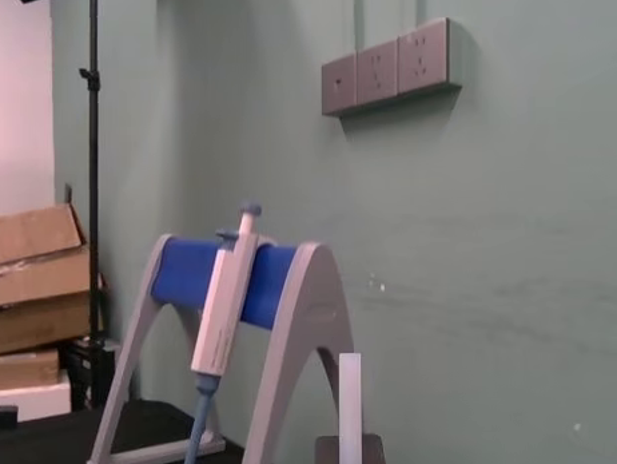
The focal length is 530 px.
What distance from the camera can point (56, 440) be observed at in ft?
2.226

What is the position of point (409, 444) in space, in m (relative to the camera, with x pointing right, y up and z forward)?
(0.158, -0.333, 0.803)

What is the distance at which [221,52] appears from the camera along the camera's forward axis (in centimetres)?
127.5

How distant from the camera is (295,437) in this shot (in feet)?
3.398

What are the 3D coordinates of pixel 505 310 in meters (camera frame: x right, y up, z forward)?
(0.259, -0.104, 0.681)

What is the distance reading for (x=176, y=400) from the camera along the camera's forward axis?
1524 mm

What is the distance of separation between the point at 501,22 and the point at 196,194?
88.9 cm

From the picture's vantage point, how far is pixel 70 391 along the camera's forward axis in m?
1.685

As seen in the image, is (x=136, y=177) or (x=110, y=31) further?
(x=110, y=31)

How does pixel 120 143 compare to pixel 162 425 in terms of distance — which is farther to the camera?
pixel 120 143

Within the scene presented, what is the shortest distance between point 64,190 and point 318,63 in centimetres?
190.7

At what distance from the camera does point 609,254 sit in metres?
0.582

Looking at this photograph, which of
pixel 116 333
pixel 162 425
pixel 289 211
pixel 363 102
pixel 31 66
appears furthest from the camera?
pixel 31 66

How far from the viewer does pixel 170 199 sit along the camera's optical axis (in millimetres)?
1508

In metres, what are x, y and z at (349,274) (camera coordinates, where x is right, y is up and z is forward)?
(0.071, -0.075, 0.916)

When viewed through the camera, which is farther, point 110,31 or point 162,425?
point 110,31

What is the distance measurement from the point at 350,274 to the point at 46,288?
4.162 ft

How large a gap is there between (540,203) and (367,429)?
470mm

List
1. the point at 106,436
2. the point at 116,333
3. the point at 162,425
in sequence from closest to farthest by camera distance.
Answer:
the point at 106,436 < the point at 162,425 < the point at 116,333

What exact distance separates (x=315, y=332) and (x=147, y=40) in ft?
4.890

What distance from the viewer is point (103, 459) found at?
1.903 ft

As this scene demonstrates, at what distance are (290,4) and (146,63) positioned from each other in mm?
750

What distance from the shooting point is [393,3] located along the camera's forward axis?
0.842 m
